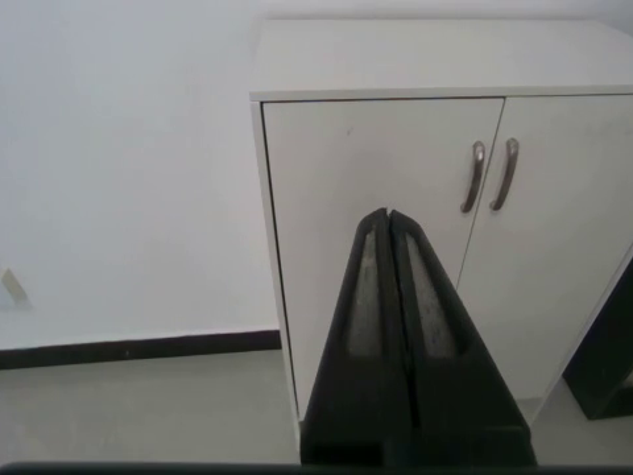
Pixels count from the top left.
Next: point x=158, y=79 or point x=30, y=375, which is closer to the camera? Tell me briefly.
Point x=158, y=79, I think.
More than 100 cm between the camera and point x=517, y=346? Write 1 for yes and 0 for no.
0
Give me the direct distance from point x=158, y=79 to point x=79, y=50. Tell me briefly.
About 10.5 cm.
